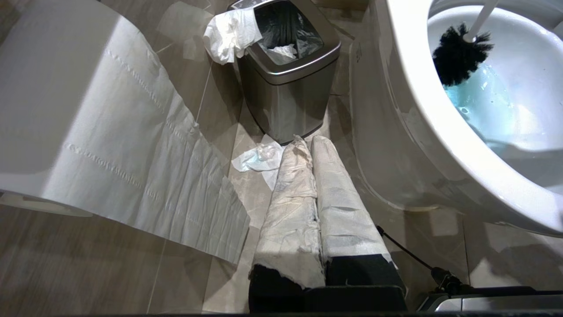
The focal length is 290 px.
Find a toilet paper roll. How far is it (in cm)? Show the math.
Position in the image: (108, 154)
Edge pixels: (100, 215), (151, 48)
Apparent size = √((151 − 100)² + (215 − 48)²) = 175 px
True size ≈ 10.4 cm
Depth = focal length × true size / apparent size = 290 × 10.4 / 175 = 17.2 cm
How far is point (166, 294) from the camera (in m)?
0.47
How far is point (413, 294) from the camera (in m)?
0.69
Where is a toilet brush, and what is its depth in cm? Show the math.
Position in the image: (460, 53)
Edge pixels: (453, 26), (487, 56)
Apparent size = √((487 − 453)² + (56 − 26)²) = 45 px
True size ≈ 8.8 cm
Depth = focal length × true size / apparent size = 290 × 8.8 / 45 = 56.7 cm
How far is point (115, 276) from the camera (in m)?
0.32
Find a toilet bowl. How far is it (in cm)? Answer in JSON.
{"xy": [469, 160], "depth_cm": 32.8}
